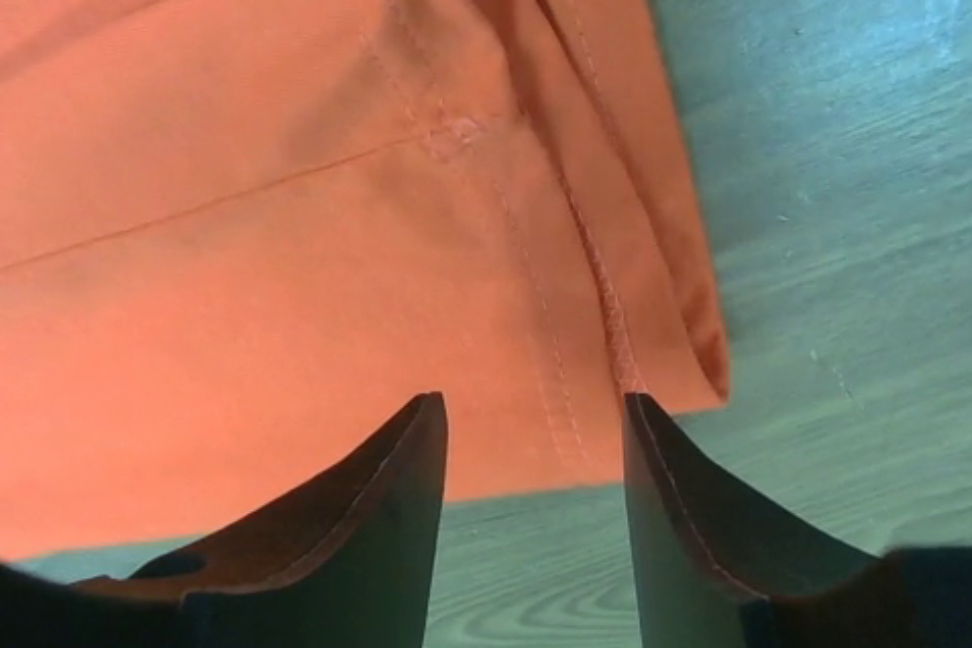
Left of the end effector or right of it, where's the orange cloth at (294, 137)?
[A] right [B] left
B

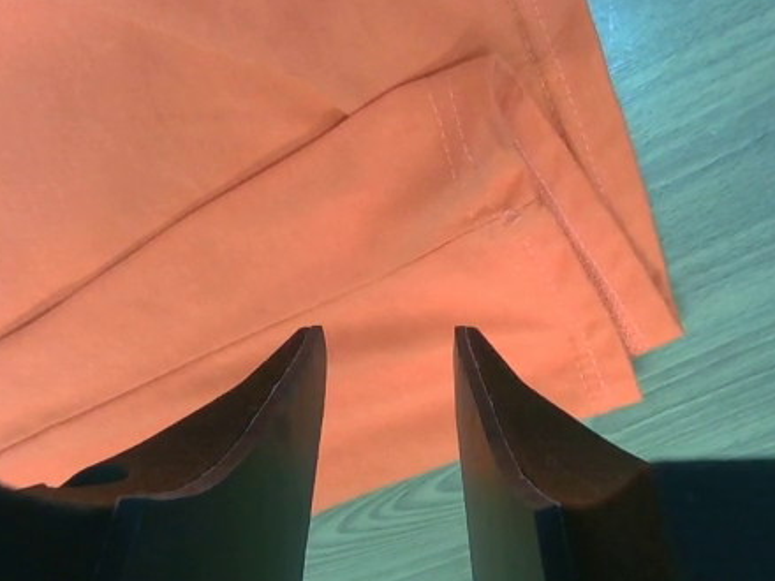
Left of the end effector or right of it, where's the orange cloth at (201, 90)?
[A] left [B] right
A

